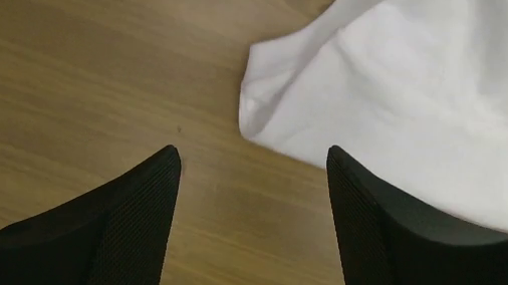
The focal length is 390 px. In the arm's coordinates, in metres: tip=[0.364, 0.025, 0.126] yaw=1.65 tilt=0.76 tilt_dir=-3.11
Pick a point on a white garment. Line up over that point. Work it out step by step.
White garment: pixel (442, 69)
Spot straight below the gripper: (250, 115)
Gap right in the image ≈ 0.122 m
Gap up in the image ≈ 0.029 m
Image right, in the arm's axes = (cos(yaw), sin(yaw)) = (cos(1.65), sin(1.65)) = (-0.079, 0.997)
Image up, in the arm's axes = (-sin(yaw), cos(yaw)) = (-0.997, -0.079)
Move = gap right × image right + gap up × image up = 0.122 × (-0.079, 0.997) + 0.029 × (-0.997, -0.079) = (-0.039, 0.119) m
Target = tip + move = (0.364, 0.025) + (-0.039, 0.119) = (0.325, 0.144) m
Length of the move = √((-0.039)² + 0.119²) = 0.125 m
Lined up before moving (within 0.02 m)? 0.125 ≥ 0.02, so no
